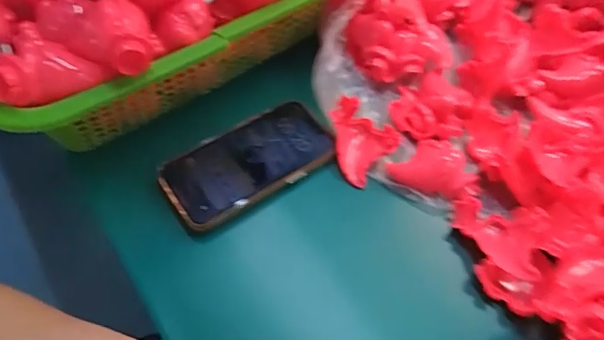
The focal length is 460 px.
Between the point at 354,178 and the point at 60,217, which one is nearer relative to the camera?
the point at 354,178

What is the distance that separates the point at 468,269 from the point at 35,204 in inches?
54.86

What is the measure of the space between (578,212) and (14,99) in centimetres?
41.2

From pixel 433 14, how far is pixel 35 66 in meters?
0.374

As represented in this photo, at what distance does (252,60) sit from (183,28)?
9.4 cm

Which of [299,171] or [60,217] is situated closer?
[299,171]

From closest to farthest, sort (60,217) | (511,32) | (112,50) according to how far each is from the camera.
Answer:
(112,50), (511,32), (60,217)

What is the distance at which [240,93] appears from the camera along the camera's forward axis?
467 millimetres

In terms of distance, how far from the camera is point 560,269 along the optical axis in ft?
1.098

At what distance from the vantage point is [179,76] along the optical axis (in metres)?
0.376

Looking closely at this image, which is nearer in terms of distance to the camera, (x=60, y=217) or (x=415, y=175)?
(x=415, y=175)

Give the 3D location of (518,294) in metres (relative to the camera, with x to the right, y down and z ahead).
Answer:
(0.158, 0.091, 0.332)

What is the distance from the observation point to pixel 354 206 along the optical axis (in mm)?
395

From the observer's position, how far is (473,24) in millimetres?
475

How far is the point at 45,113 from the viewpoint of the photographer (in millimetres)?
320

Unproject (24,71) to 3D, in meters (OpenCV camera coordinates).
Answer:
(-0.188, -0.067, 0.313)

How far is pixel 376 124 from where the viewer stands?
0.409 metres

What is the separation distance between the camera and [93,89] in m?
0.330

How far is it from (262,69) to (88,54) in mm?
178

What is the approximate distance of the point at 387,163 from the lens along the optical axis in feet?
1.309

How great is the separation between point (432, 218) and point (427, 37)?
183mm

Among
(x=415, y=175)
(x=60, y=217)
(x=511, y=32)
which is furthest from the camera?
(x=60, y=217)

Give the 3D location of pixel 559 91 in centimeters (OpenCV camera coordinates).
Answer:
(24.0, -7.3, 42.4)
